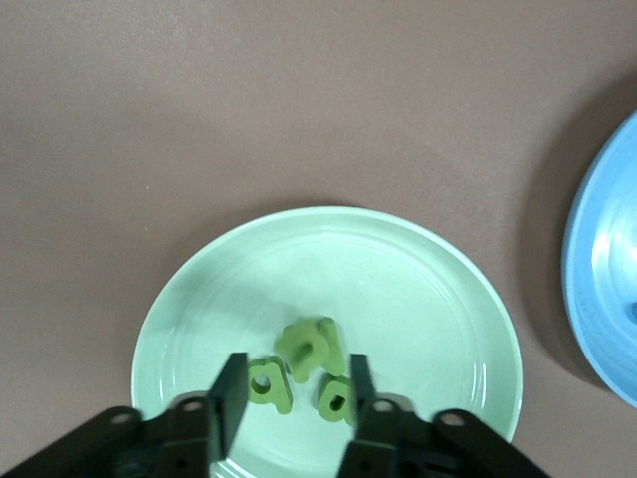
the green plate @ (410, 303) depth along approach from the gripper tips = 4.4 centimetres
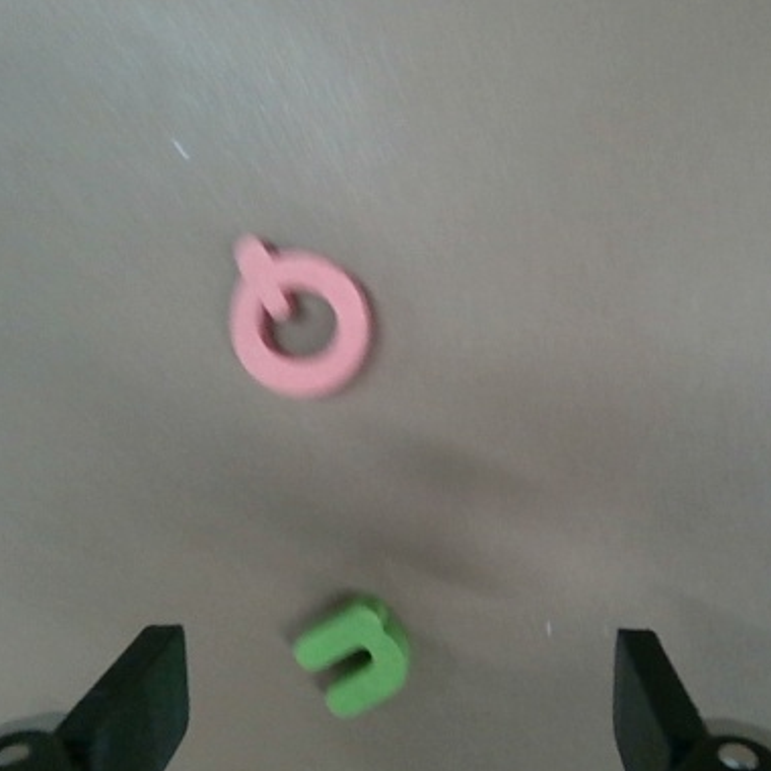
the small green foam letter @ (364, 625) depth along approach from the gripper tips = 2.8 centimetres
